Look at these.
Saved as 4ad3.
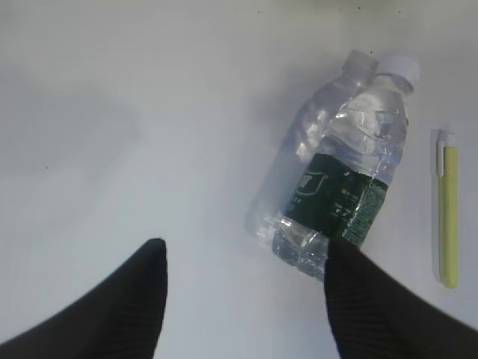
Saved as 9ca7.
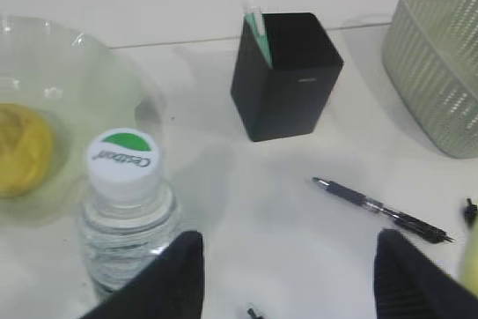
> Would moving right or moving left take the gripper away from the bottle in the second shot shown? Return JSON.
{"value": "right"}
